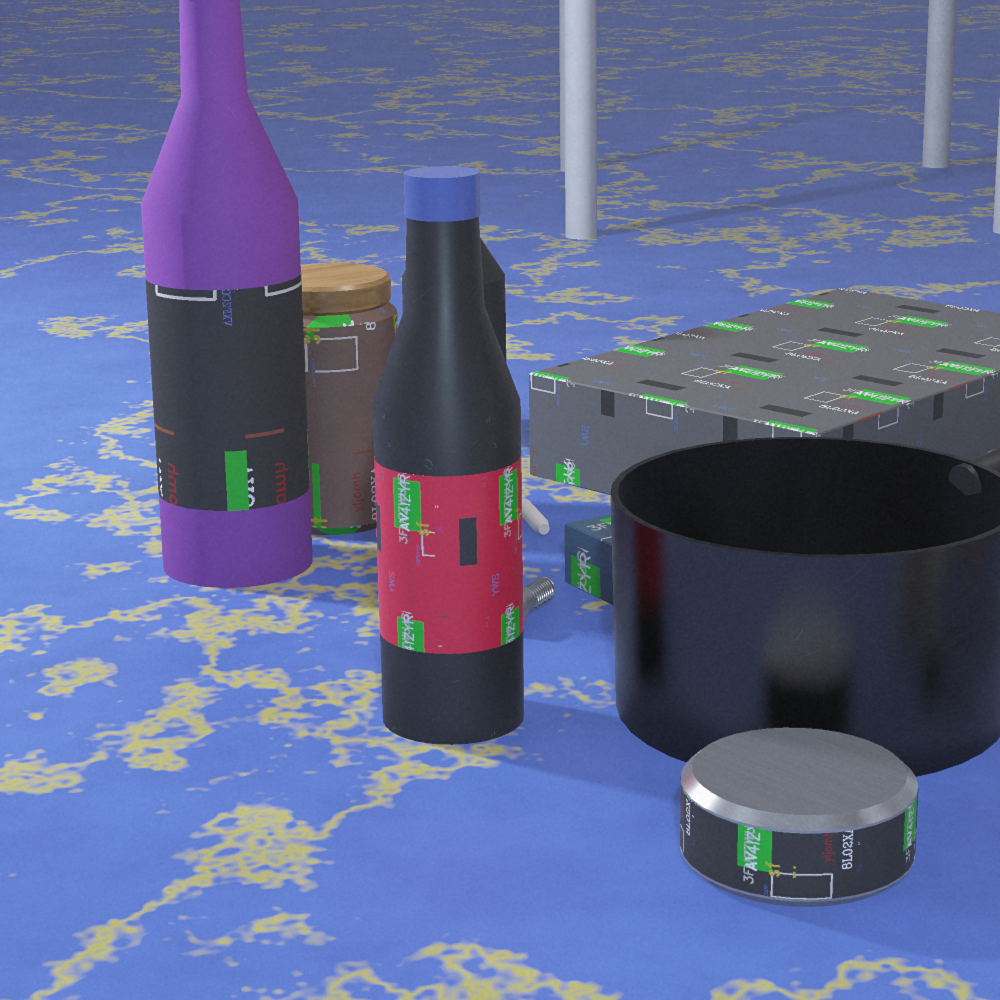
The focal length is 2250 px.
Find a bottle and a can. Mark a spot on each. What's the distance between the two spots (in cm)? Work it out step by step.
Bottle: at (448, 486), depth ~ 89.2 cm
Can: at (798, 816), depth ~ 77.5 cm
Difference across the image ~ 16.8 cm
Depth difference = 89.2 - 77.5 = 11.7 cm
Total distance = sqrt(difference across the image**2 + depth difference**2) = sqrt(16.8**2 + 11.7**2) = 20.5 cm
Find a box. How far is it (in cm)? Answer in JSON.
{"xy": [775, 385], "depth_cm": 124.2}
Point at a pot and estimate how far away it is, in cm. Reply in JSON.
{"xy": [809, 615], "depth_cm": 86.0}
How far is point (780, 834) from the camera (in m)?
0.774
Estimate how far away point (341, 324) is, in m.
1.156
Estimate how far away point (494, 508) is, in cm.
90.2
